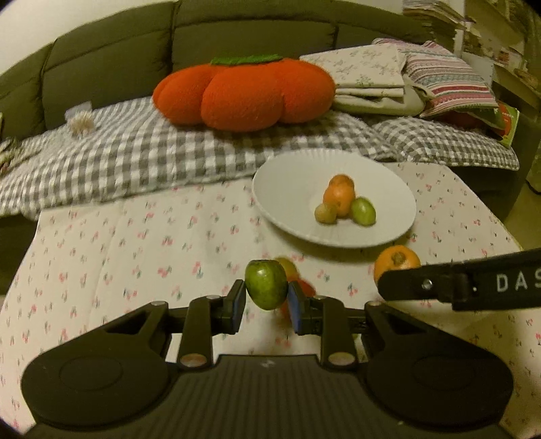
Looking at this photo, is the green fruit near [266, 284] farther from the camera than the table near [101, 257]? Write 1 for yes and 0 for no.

0

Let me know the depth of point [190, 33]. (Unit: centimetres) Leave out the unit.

65.6

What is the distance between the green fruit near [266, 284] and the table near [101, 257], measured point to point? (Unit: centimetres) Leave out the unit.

24.6

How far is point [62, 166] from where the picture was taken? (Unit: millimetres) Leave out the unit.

339

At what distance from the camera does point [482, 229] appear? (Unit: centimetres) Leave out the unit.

29.2

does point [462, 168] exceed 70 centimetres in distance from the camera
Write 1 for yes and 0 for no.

0

